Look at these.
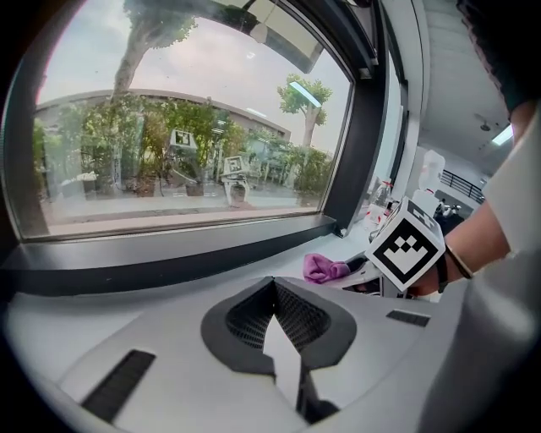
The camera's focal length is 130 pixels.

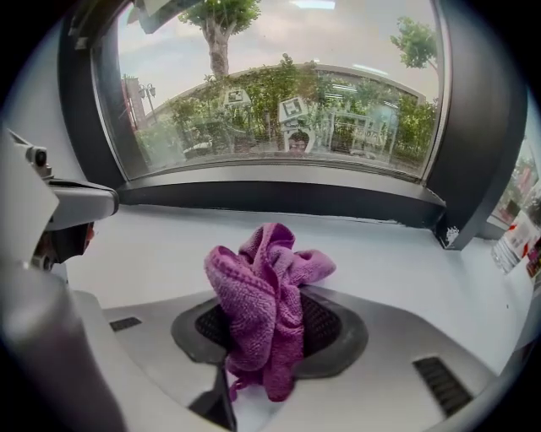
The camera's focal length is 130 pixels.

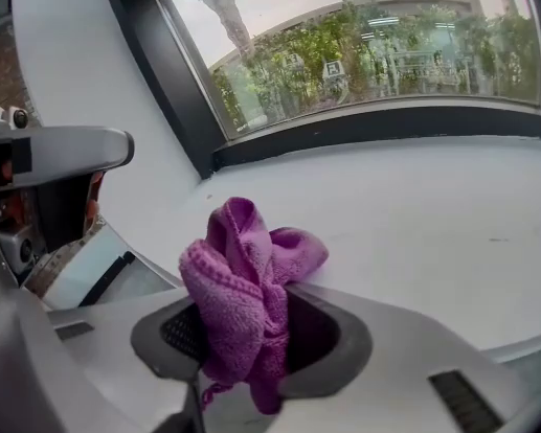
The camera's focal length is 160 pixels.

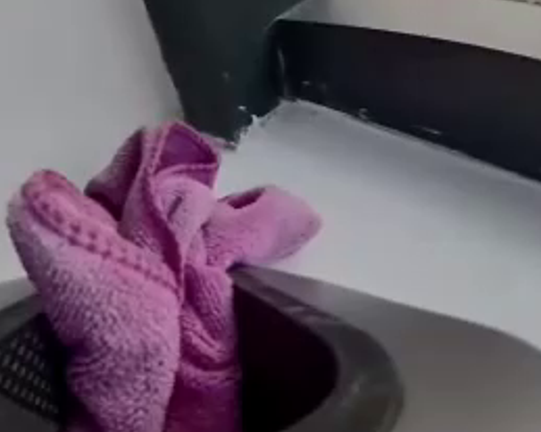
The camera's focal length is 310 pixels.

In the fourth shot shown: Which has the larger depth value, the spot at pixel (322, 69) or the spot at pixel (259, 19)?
spot at pixel (322, 69)
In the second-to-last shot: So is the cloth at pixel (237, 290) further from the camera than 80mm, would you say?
no
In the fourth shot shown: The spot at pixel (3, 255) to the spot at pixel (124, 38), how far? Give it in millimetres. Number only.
130
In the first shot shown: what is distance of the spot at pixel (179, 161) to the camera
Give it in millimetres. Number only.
180
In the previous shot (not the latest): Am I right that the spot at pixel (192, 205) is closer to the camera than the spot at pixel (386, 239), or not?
no
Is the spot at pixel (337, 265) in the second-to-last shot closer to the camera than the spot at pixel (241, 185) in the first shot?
yes
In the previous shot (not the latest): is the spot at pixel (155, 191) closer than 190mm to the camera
no
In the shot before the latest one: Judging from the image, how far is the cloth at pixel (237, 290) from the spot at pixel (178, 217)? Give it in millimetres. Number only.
289
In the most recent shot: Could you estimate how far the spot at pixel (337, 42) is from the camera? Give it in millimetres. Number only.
139
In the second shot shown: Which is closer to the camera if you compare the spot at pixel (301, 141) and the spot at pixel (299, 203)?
spot at pixel (299, 203)
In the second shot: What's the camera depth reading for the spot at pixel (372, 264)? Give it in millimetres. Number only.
113
